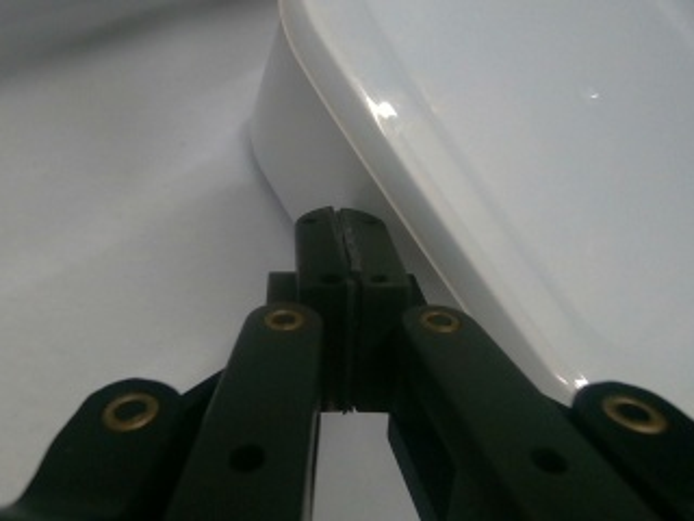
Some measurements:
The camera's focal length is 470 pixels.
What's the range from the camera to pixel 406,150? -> It's about 7.8 cm away.
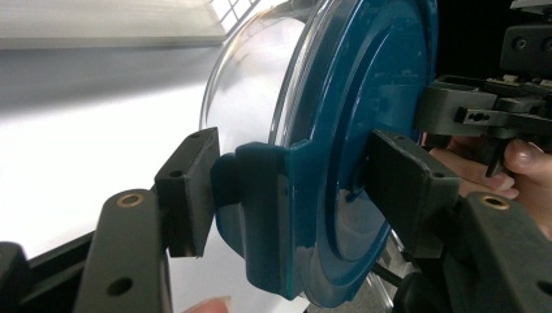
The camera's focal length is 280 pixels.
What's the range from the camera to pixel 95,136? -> It's about 21.1 cm away.
